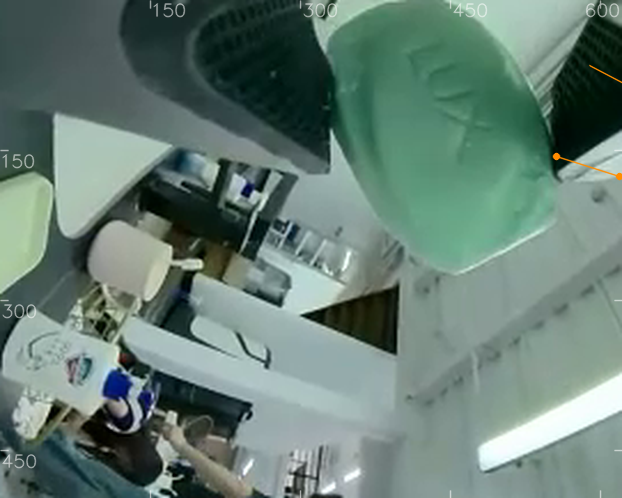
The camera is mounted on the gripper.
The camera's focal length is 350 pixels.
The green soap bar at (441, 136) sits 8 cm from the camera.
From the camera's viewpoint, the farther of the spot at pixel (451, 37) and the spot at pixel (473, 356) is the spot at pixel (473, 356).
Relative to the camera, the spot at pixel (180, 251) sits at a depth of 326 cm.
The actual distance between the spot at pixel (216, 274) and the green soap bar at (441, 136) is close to 357 cm.
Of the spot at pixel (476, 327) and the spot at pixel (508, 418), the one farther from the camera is the spot at pixel (476, 327).
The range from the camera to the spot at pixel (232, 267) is 358 cm.
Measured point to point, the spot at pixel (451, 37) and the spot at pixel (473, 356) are 276 cm apart.
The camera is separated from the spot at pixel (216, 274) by 352 cm.
